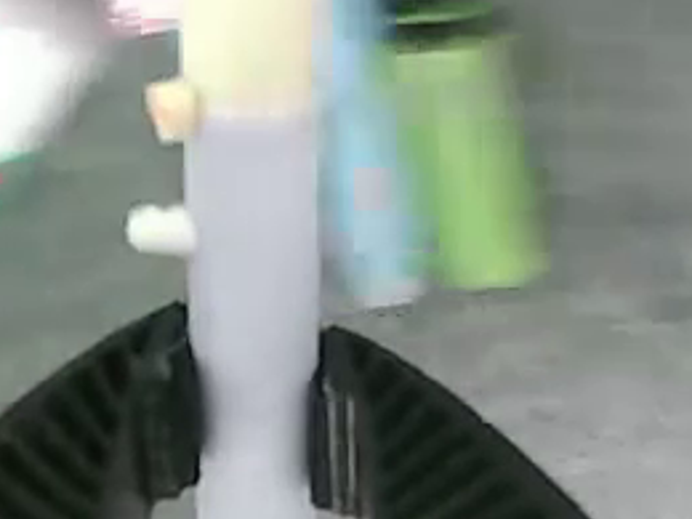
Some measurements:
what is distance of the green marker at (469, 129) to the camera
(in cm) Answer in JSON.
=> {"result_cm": 16.7}
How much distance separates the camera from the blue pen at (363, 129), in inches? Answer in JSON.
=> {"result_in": 6.7}
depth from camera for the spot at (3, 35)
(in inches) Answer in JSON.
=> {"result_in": 6.2}
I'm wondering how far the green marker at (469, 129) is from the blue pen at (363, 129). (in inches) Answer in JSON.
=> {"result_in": 0.6}
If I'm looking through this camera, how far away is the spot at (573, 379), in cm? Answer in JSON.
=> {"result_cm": 20.2}
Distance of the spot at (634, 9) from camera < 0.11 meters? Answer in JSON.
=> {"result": false}
